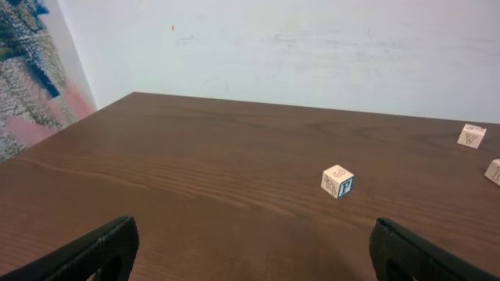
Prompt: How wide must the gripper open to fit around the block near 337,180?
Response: 4.8 cm

